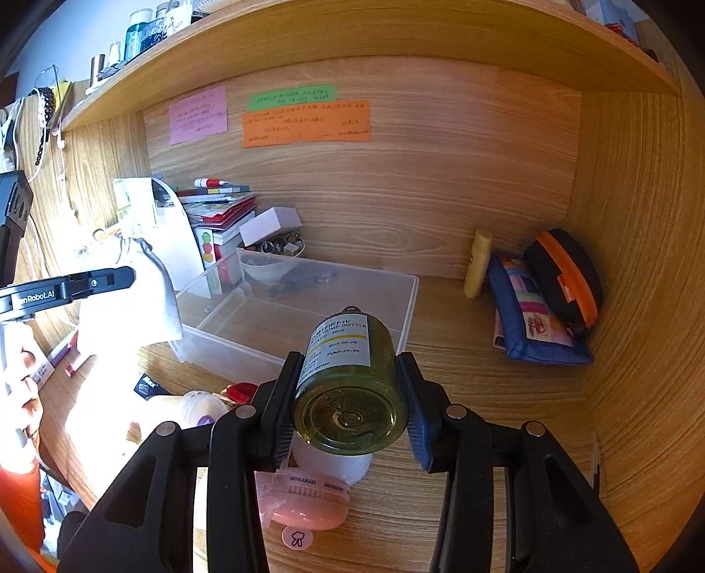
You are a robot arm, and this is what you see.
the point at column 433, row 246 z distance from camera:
429 millimeters
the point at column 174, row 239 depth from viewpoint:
342 millimeters
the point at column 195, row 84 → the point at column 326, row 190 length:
299 millimeters
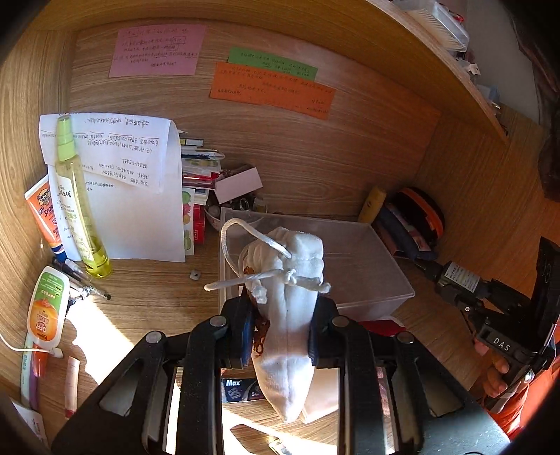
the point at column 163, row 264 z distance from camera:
282 millimeters
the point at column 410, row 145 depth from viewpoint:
427 millimeters
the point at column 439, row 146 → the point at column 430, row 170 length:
74 millimeters
